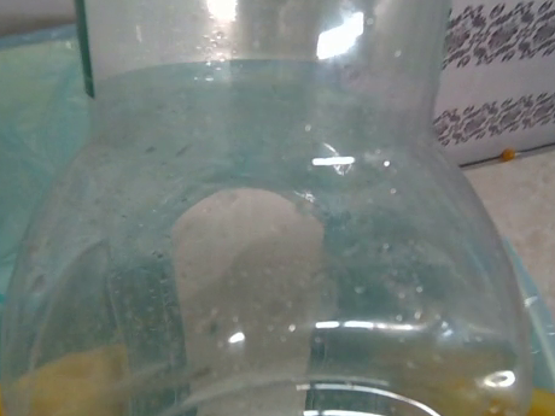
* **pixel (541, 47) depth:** 0.490 m
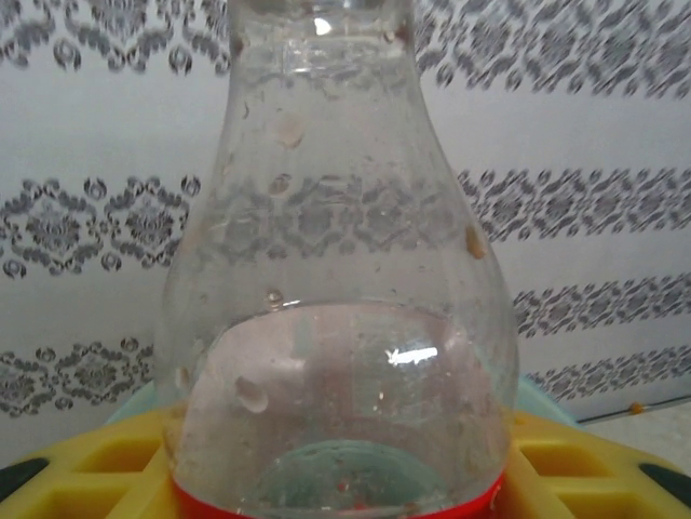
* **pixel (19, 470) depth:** 0.061 m
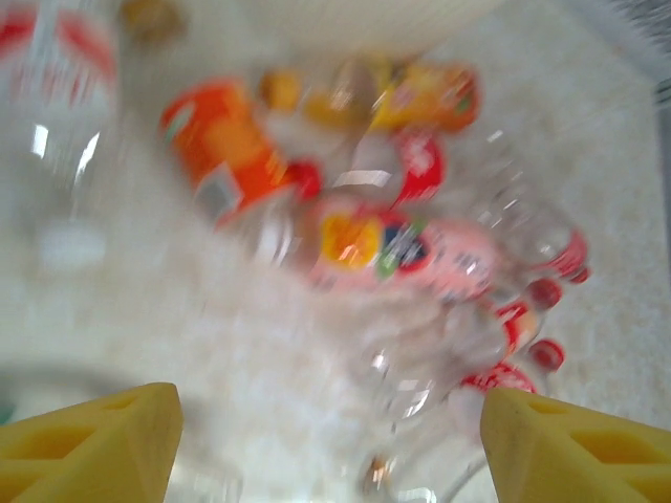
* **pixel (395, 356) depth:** 0.355 m
